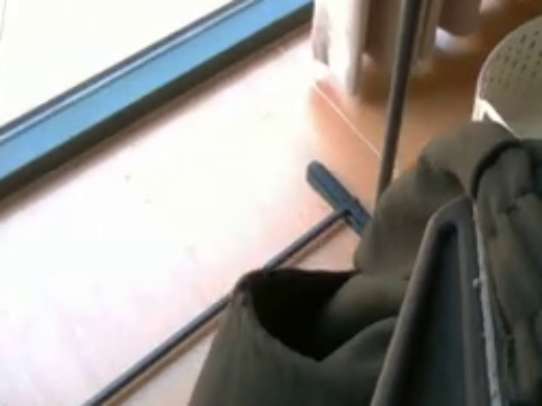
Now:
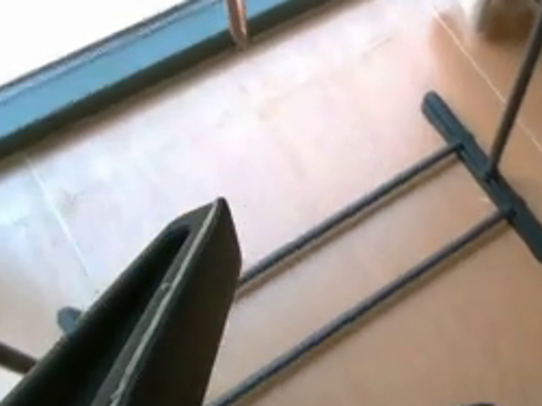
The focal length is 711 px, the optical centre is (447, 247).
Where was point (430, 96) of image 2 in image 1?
[314, 165]
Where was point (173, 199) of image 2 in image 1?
[63, 298]
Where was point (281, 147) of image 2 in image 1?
[170, 230]
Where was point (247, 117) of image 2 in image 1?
[132, 204]
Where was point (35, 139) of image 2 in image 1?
out of view
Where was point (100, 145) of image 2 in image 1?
out of view
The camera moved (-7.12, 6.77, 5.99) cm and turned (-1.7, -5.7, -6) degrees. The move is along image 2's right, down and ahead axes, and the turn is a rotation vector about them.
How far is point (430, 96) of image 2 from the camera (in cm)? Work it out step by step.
In image 1: (314, 165)
Lens distortion: small
Without the rotation = (314, 165) rotated by (1.7, 5.7, 6) degrees = (396, 135)
Disparity in y = 135 - 96 = 39 px
Pixels from centre = 135 - 247 = -112 px
Depth = (focal length * move down - pixels from centre * move ahead) / disparity = (711 * 6.77 - (-112) * 5.99) / 39 = (4813.47 - (-670.88)) / 39 = 5484.35 / 39 = 140.6 cm
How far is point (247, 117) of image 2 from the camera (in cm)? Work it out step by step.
In image 1: (132, 204)
Lens distortion: small
Without the rotation = (132, 204) rotated by (1.7, 5.7, 6) degrees = (219, 157)
Disparity in y = 157 - 117 = 40 px
Pixels from centre = 157 - 247 = -90 px
Depth = (focal length * move down - pixels from centre * move ahead) / disparity = (711 * 6.77 - (-90) * 5.99) / 40 = (4813.47 - (-539.1)) / 40 = 5352.57 / 40 = 133.8 cm
